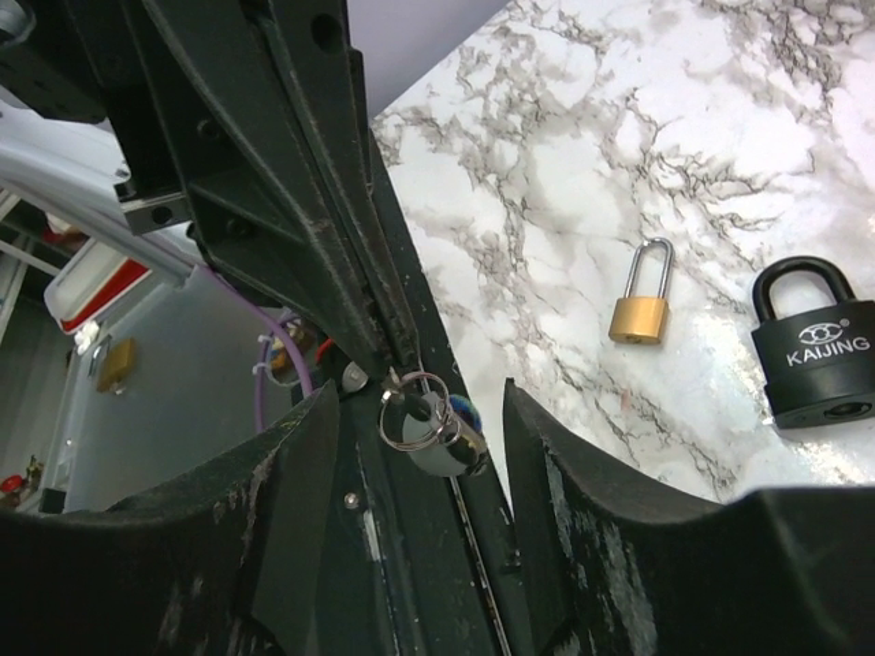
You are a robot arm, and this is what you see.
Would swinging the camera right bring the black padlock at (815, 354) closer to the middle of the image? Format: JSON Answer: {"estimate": "yes"}
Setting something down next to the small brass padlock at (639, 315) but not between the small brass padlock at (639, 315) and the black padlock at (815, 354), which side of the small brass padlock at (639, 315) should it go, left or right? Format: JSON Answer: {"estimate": "left"}
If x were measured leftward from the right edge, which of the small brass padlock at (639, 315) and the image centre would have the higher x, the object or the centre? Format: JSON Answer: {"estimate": "the centre"}
